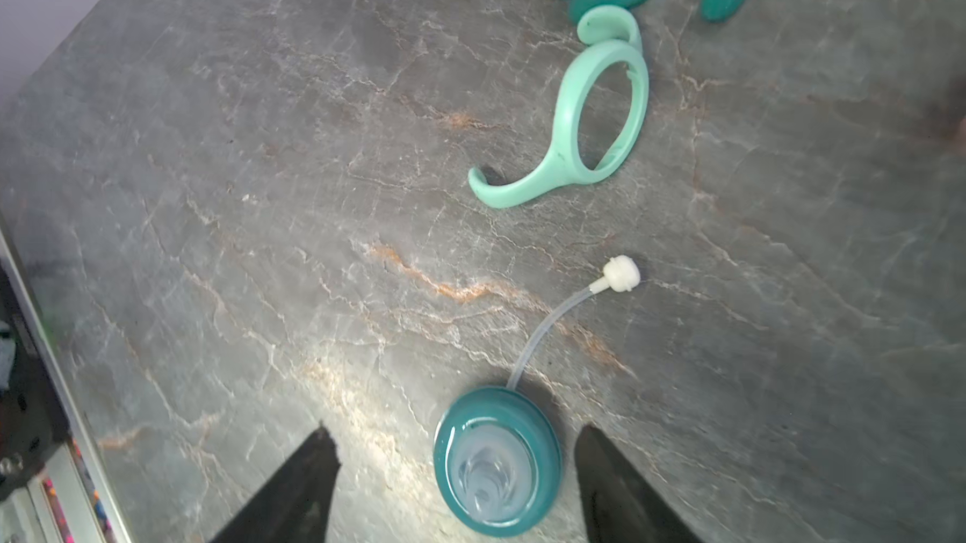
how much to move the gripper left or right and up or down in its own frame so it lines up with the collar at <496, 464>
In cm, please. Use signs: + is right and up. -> [2.1, -8.3]
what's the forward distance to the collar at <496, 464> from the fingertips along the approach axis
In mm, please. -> 53
